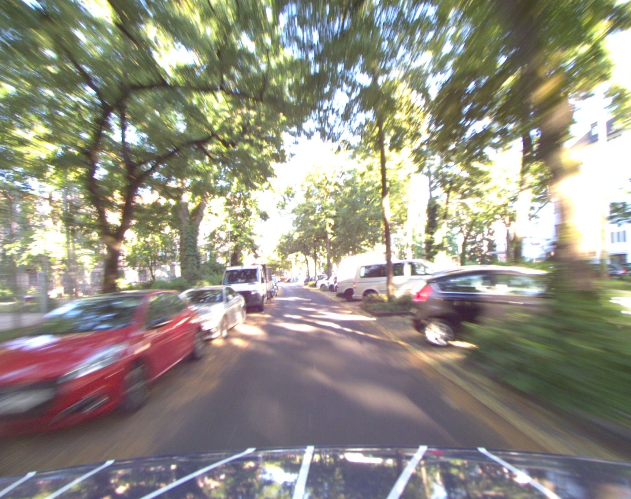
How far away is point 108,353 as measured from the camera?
12.2 ft

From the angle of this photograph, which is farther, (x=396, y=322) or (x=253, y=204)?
(x=253, y=204)

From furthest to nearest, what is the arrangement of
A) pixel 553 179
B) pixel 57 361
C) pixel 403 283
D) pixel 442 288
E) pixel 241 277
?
pixel 241 277, pixel 403 283, pixel 442 288, pixel 553 179, pixel 57 361

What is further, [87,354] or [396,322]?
[396,322]

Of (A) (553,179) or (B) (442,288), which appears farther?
(B) (442,288)

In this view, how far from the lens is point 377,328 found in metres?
9.58

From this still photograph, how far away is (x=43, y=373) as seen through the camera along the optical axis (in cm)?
333

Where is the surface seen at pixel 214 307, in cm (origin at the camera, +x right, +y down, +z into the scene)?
(-280, 161, 901)

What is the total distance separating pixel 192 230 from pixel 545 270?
22724 mm

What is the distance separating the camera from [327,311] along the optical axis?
1486cm

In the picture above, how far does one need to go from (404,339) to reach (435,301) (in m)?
1.90

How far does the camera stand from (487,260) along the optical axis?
69087 mm

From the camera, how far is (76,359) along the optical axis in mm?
3563

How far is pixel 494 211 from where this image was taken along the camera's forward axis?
31.7 meters

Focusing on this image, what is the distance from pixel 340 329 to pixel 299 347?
247 cm

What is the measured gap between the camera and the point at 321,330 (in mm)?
9831

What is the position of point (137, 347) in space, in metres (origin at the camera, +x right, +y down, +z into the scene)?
(-2.32, 1.27, 4.19)

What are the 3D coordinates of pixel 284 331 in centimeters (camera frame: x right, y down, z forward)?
(-98, 253, 1008)

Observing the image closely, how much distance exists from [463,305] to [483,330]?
7.20 feet

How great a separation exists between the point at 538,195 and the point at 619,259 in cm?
4370

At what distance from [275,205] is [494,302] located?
2942cm

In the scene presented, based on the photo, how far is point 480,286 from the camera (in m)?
6.11

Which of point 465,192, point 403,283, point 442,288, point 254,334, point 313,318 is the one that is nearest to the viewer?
point 442,288
